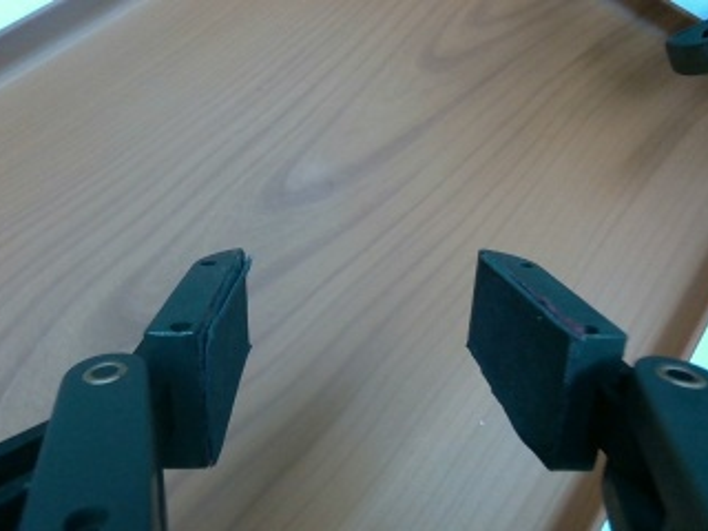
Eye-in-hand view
What is the direct line distance between point (350, 78) and point (611, 147) (centimeters)?
about 11.7 centimetres
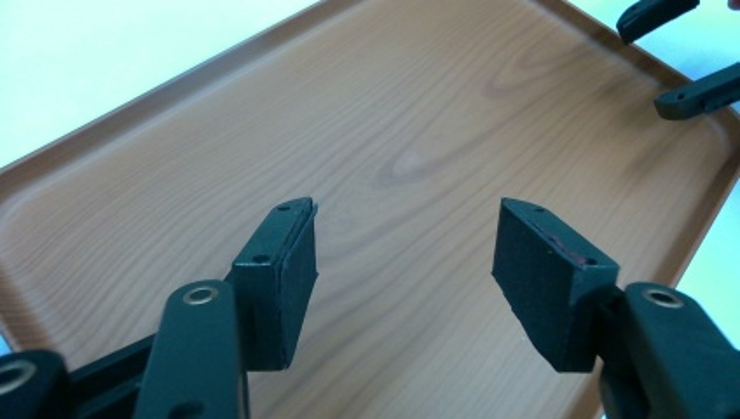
What is the direct line distance between point (580, 250) and point (515, 261) (centimeters)?
about 1.8 centimetres
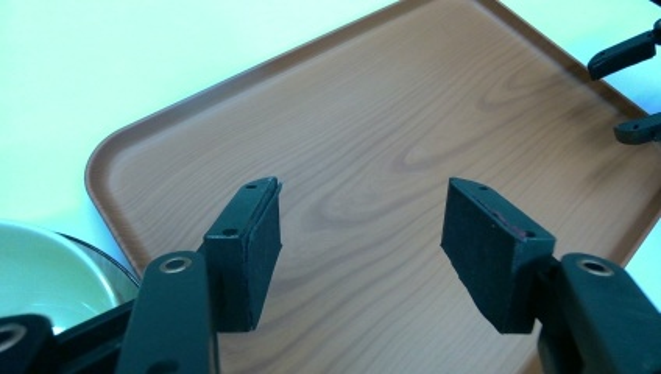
What is the direct line distance between point (409, 83) and point (566, 189) (centimeters)?
about 14.4 centimetres
